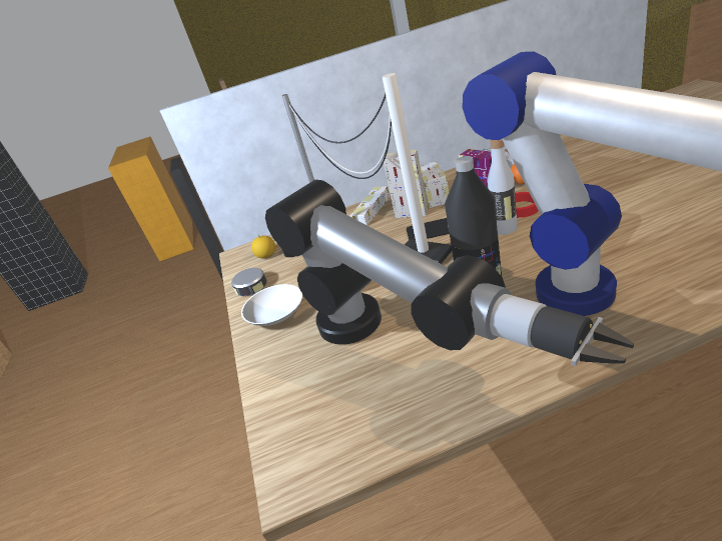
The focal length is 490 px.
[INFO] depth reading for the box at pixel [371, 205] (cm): 142.6
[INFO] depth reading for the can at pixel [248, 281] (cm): 123.3
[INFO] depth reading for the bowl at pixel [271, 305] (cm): 117.5
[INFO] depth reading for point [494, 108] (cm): 80.4
